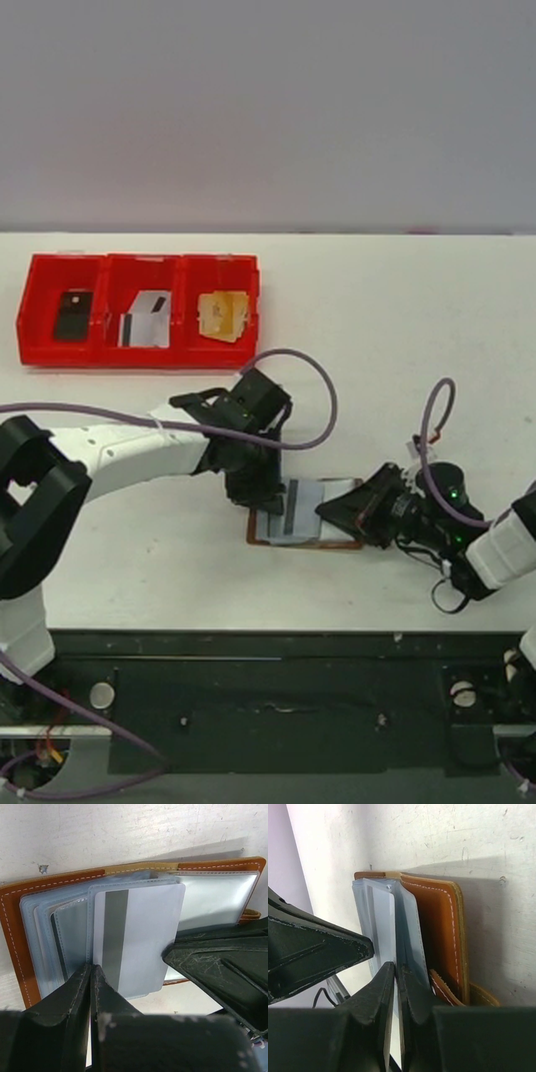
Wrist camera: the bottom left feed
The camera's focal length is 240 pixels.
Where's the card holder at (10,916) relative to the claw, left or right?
left
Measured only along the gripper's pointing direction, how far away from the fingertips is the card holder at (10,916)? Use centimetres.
approx. 0.6 cm
